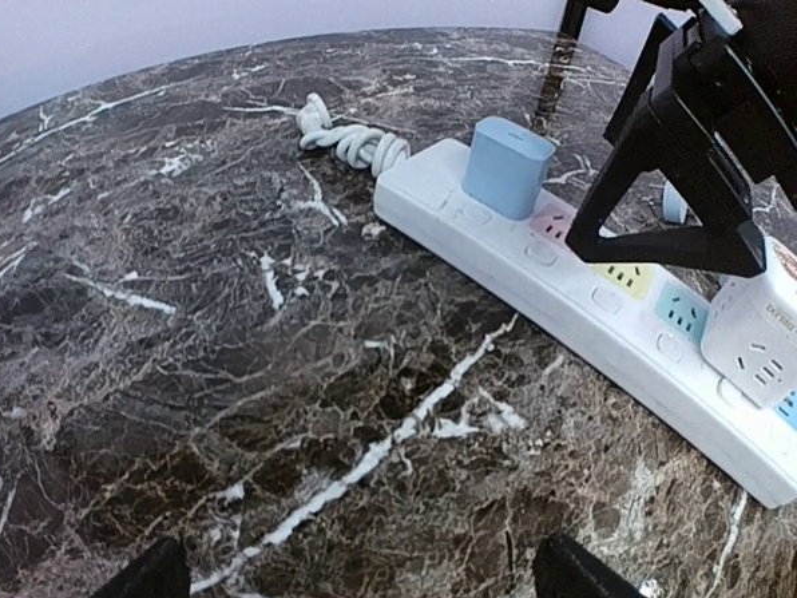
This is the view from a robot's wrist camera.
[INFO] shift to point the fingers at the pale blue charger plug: 75 mm right; 76 mm up
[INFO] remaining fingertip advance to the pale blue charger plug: 172 mm
